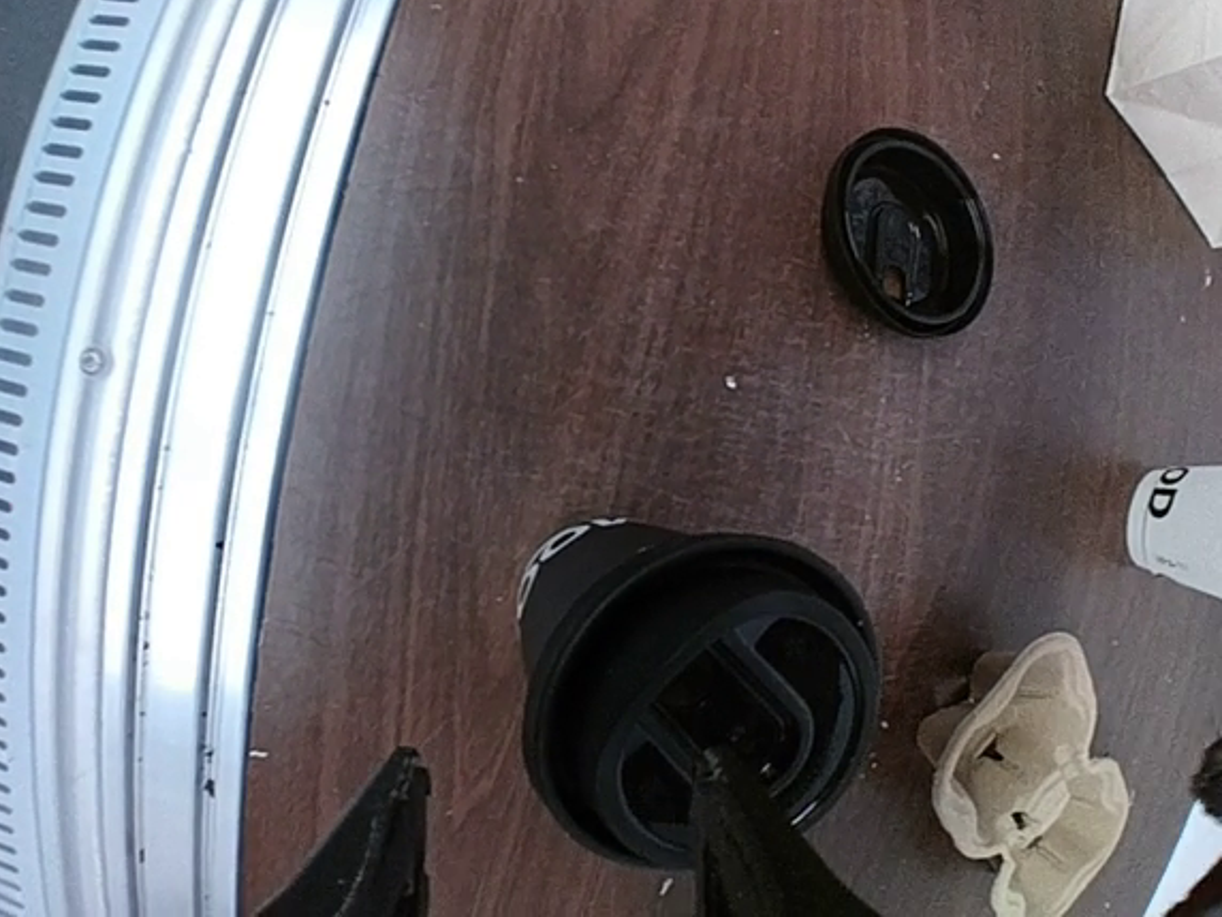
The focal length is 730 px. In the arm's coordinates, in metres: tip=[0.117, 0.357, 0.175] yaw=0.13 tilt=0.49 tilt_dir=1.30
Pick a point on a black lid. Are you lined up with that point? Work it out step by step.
Black lid: pixel (906, 227)
Where the gripper would land: (466, 570)
Gap right in the picture ≈ 0.189 m
Gap up in the picture ≈ 0.132 m
Picture right, in the arm's axes = (cos(yaw), sin(yaw)) = (cos(0.13), sin(0.13)) = (0.992, 0.130)
Picture up, in the arm's axes = (-sin(yaw), cos(yaw)) = (-0.130, 0.992)
Move = gap right × picture right + gap up × picture up = 0.189 × (0.992, 0.130) + 0.132 × (-0.130, 0.992) = (0.170, 0.156) m
Target = tip + move = (0.117, 0.357) + (0.170, 0.156) = (0.287, 0.513) m
Distance to move = √(0.170² + 0.156²) = 0.231 m
Lined up (within 0.02 m)? 0.231 ≥ 0.02, so no
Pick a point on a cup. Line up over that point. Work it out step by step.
Cup: pixel (1176, 501)
Where the gripper would land: (466, 570)
Gap right in the picture ≈ 0.379 m
Gap up in the picture ≈ -0.001 m
Picture right, in the arm's axes = (cos(yaw), sin(yaw)) = (cos(0.13), sin(0.13)) = (0.992, 0.130)
Picture up, in the arm's axes = (-sin(yaw), cos(yaw)) = (-0.130, 0.992)
Move = gap right × picture right + gap up × picture up = 0.379 × (0.992, 0.130) + (-0.001) × (-0.130, 0.992) = (0.376, 0.048) m
Target = tip + move = (0.117, 0.357) + (0.376, 0.048) = (0.493, 0.405) m
Distance to move = √(0.376² + 0.048²) = 0.379 m
Lined up before moving (within 0.02 m)? 0.379 ≥ 0.02, so no
